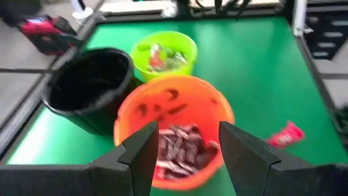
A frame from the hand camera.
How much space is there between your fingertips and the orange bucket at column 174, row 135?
0.257 m
